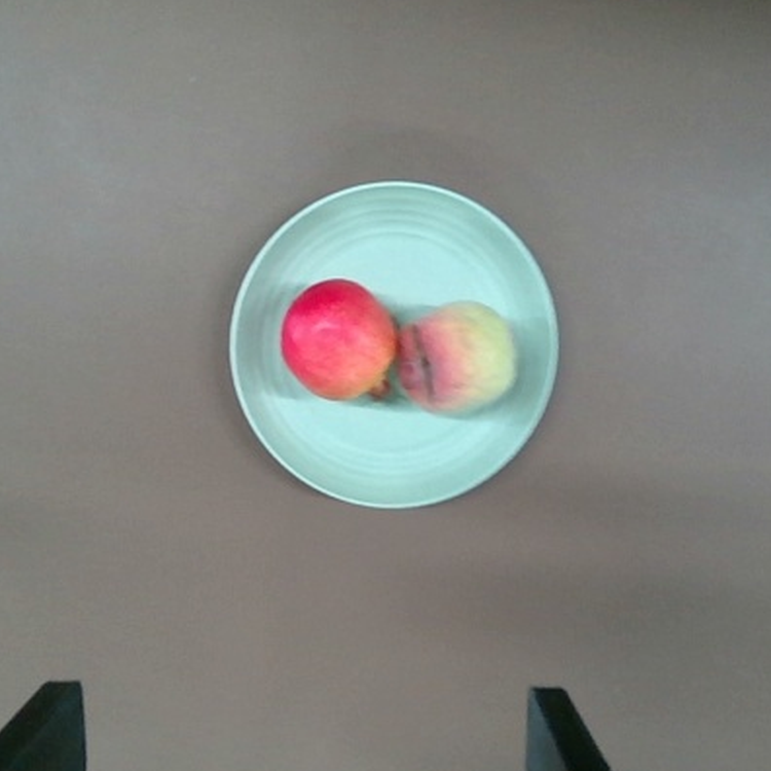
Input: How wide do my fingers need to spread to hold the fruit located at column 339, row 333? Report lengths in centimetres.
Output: Close to 7.5 cm.
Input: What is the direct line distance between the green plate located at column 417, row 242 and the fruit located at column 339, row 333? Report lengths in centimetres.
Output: Approximately 10.4 cm.
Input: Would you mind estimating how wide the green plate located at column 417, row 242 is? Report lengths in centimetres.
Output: Maybe 22.7 cm.
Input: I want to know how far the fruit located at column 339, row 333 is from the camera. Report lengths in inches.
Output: Around 18.8 in.
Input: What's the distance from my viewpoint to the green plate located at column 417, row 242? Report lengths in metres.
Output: It's roughly 0.532 m from the lens.
